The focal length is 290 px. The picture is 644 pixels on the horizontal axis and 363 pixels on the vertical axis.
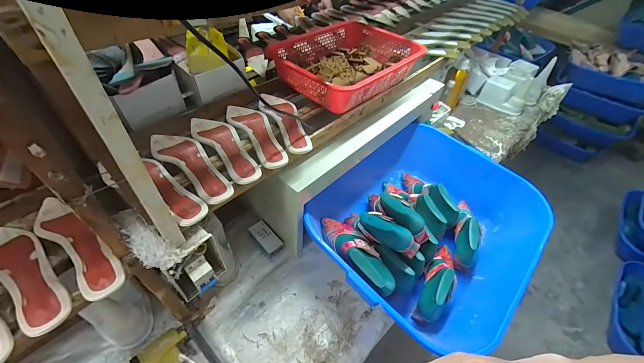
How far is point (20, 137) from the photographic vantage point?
0.935 ft

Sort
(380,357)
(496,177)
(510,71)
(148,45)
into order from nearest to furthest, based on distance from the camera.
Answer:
1. (148,45)
2. (496,177)
3. (380,357)
4. (510,71)

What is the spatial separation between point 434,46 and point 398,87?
1.089 ft

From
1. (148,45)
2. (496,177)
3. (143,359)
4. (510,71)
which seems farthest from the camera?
(510,71)

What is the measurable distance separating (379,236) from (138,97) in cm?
62.1

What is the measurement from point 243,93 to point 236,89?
0.079 feet

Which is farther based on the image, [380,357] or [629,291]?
[629,291]

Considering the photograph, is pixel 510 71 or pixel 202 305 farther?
pixel 510 71

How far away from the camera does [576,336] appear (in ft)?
4.285

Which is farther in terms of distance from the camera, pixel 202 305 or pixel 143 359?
pixel 202 305

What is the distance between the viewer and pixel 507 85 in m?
1.297

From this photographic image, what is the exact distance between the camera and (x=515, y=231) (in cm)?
83.6

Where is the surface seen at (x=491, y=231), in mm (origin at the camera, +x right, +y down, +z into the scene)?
(518, 152, 877)

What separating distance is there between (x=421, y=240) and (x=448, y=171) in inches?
14.22

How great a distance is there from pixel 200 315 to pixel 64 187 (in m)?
0.461

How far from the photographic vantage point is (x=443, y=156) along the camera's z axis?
964 millimetres

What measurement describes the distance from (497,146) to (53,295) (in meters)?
1.344

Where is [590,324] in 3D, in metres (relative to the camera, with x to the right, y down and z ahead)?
(1.263, 0.670, 1.351)

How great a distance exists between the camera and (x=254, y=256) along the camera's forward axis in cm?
78.3

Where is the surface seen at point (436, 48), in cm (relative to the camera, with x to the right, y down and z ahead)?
(39.4, -45.6, 98.6)

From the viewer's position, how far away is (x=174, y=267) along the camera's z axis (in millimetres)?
454

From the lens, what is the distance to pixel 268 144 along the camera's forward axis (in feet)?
1.948

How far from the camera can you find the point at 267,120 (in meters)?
0.629
